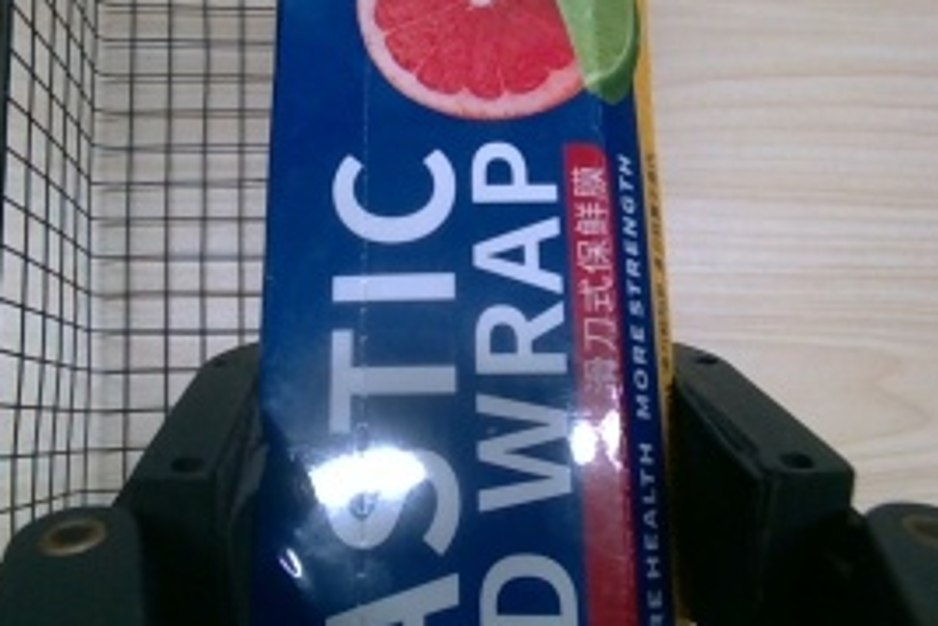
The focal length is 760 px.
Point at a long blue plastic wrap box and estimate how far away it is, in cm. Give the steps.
Pixel: (456, 365)
Endpoints: (260, 349), (666, 349)
Apparent size = 666 - 260 = 406 px
Physical size ≈ 4.5 cm
Distance = focal length · physical size / apparent size = 760 · 4.5 / 406 = 8.4 cm
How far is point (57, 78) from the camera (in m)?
0.263
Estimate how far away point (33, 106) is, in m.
0.262
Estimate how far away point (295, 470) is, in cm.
8.2
